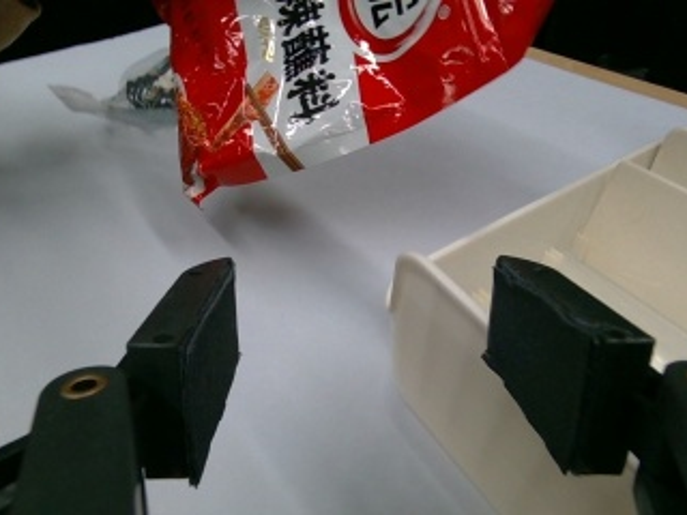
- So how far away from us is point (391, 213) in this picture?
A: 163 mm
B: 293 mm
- B
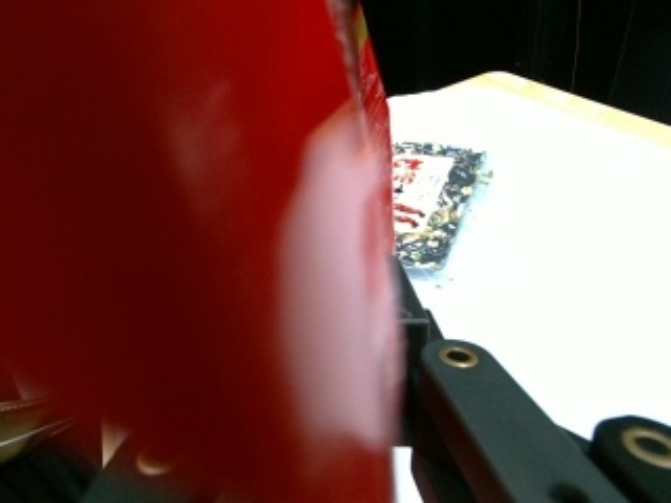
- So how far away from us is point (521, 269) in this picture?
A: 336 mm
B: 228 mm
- A
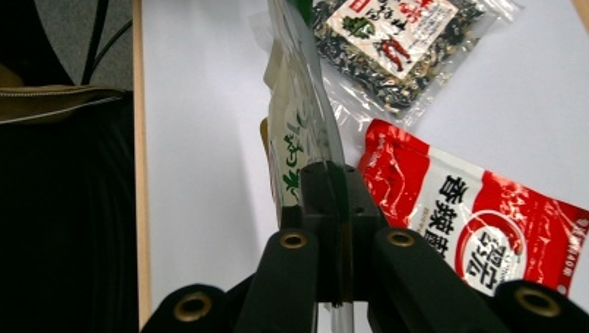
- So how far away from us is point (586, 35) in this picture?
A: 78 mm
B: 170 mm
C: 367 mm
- C
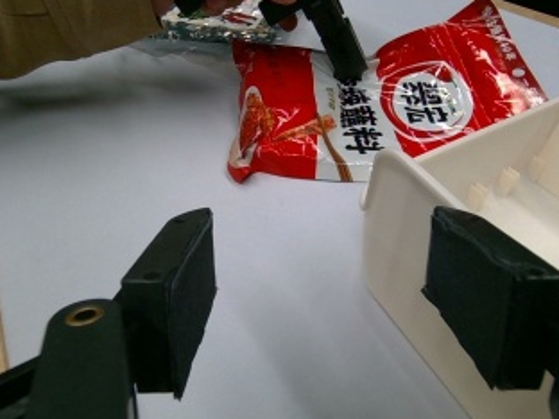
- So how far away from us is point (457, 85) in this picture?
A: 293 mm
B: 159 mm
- A
